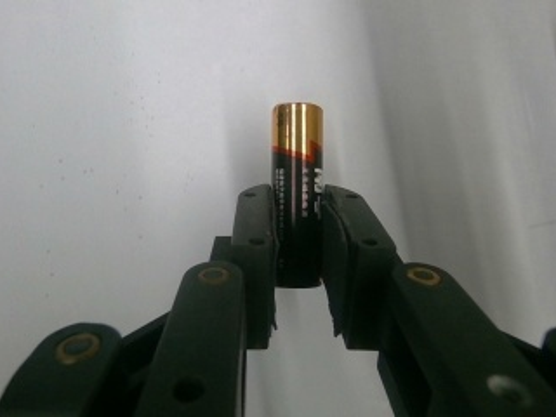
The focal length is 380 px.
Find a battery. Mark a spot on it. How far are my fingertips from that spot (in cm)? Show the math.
Where the fingertips would meet: at (296, 230), depth ≈ 11.2 cm
Battery: at (296, 117), depth ≈ 8.9 cm
Ahead = object depth - fingertip depth = 8.9 - 11.2 = -2.3 cm
Right of the fingertips ≈ -0.2 cm
Down from the fingertips ≈ -2.8 cm
Total distance = √(ahead² + right² + down²) = √((-2.3)² + (-0.2)² + (-2.8)²) = 3.6 cm
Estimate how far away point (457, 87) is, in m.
0.137
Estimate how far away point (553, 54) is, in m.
0.138
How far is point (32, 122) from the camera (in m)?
0.131
